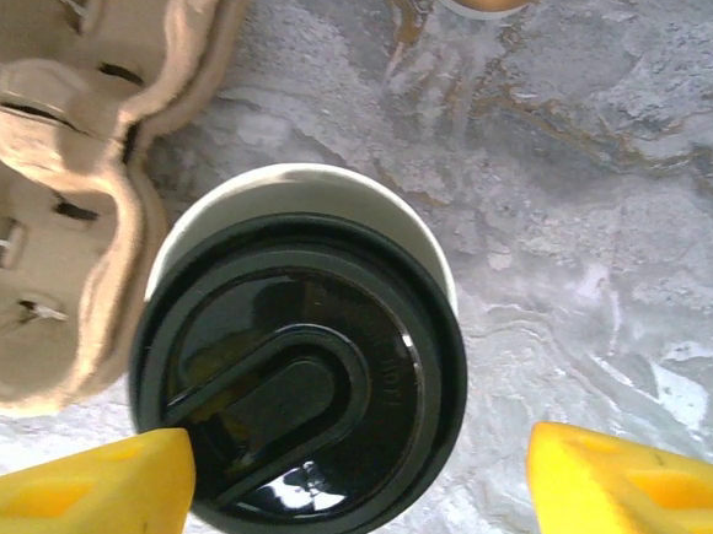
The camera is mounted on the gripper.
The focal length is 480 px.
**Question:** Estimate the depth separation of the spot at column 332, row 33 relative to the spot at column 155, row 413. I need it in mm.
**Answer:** It's 114 mm deeper.

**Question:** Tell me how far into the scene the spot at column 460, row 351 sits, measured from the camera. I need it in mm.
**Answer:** It's 122 mm away.

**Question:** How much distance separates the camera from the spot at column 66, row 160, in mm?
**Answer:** 170 mm, roughly.

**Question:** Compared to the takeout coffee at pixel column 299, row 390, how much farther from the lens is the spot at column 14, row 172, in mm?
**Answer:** 88 mm farther.

